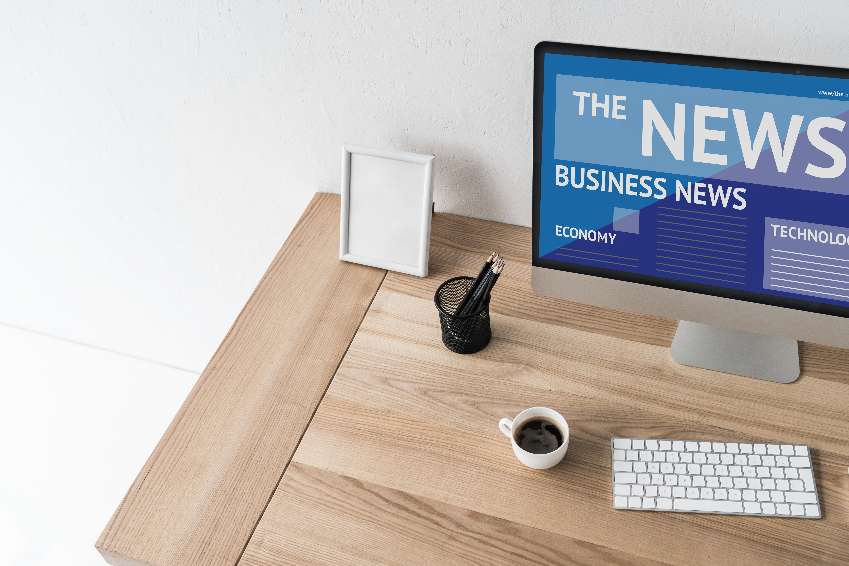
- width across the black mesh pencil holder: 0.08 metres.
- the white coffee cup real width: 0.09 metres.
- the monitor stand max extent: 0.19 metres.
- the black mesh pencil holder maximum length: 0.12 metres.
- the white keyboard length: 0.27 metres.
- the keyboard key seen at (707,505) len: 0.09 metres.
- straight-line distance the black mesh pencil holder seen at (461,326) to the keyboard key seen at (707,505): 0.42 metres.
